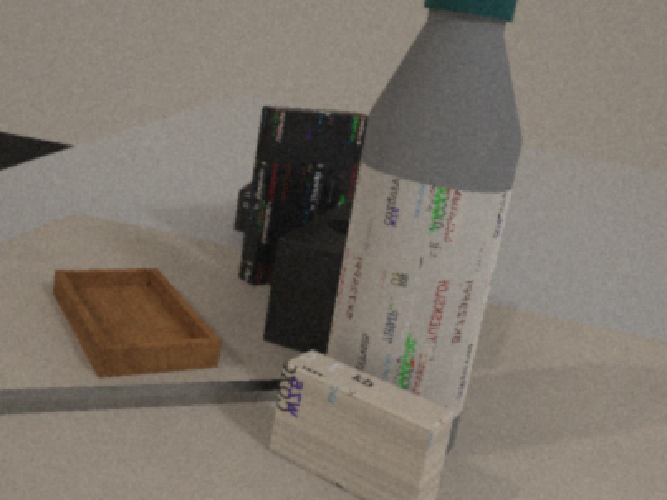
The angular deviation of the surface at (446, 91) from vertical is 22 degrees.
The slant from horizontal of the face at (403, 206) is 90 degrees.
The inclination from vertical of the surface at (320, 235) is 89 degrees.
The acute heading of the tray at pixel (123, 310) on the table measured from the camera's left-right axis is 60 degrees.
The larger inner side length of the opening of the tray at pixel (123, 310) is 7.8 cm.
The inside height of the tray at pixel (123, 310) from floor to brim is 0.8 cm.
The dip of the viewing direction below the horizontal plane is 17 degrees.
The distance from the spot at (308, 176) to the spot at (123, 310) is 12.4 cm.
